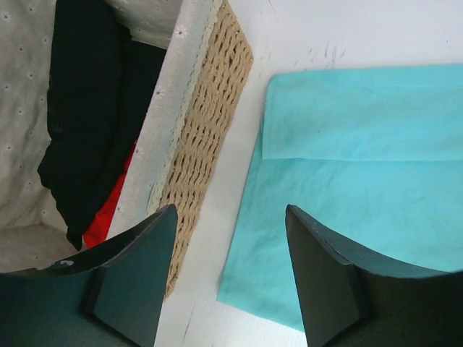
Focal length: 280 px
Measure the gap from the fingertips to the black garment at [103, 72]. Give it in centimeters. Just the number. -> 28.6
Would moving the gripper 10 cm in its pointing direction leave it still before the red garment at [95, 235]? -> No.
how far is the teal cloth at [359, 147] in front of gripper along the direction its pointing
Give it in centimeters. Just the number. -> 16.4
My fingers vs the teal cloth at [359, 147]: how far apart, left to right? Give it in centimeters. Just the number. Positive means right. -> 15.5
Tell me whether the red garment at [95, 235] sits left of the fingers. -> Yes.
